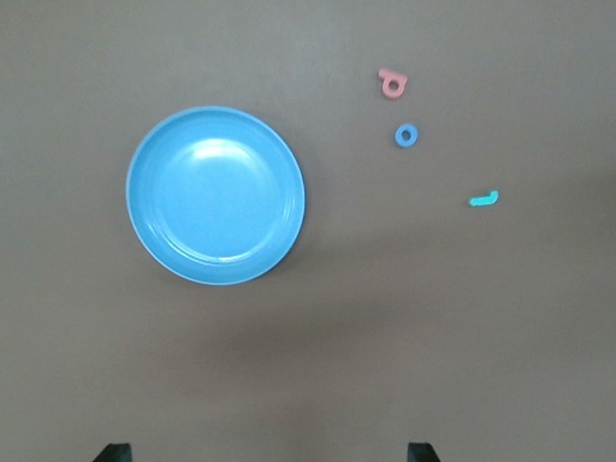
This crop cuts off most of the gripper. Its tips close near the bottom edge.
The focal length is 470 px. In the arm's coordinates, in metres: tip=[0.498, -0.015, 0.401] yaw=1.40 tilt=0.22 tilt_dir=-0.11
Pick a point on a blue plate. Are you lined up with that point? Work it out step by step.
Blue plate: pixel (215, 190)
Going straight down, the gripper lands at: (287, 229)
Offset right in the picture ≈ -0.081 m
Offset up in the picture ≈ 0.044 m
Picture right, in the arm's axes = (cos(yaw), sin(yaw)) = (cos(1.40), sin(1.40)) = (0.170, 0.985)
Picture up, in the arm's axes = (-sin(yaw), cos(yaw)) = (-0.985, 0.170)
Move = offset right × picture right + offset up × picture up = -0.081 × (0.170, 0.985) + 0.044 × (-0.985, 0.170) = (-0.057, -0.072) m
Target = tip + move = (0.498, -0.015) + (-0.057, -0.072) = (0.441, -0.087) m
Distance to move = √((-0.057)² + (-0.072)²) = 0.092 m
Lined up (within 0.02 m)? 0.092 ≥ 0.02, so no
